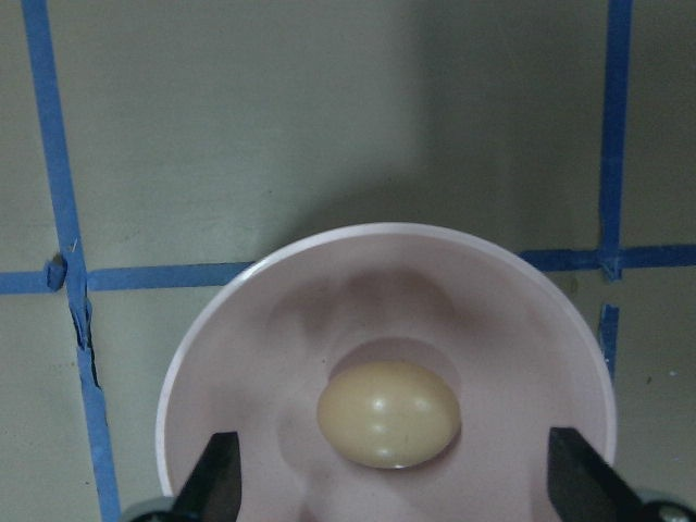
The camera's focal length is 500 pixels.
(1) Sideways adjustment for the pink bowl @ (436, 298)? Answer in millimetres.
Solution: Right by 23 millimetres.
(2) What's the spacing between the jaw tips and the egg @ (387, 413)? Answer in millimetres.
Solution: ~33 millimetres.
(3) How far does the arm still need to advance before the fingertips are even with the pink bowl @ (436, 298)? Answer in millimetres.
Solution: ~58 millimetres.
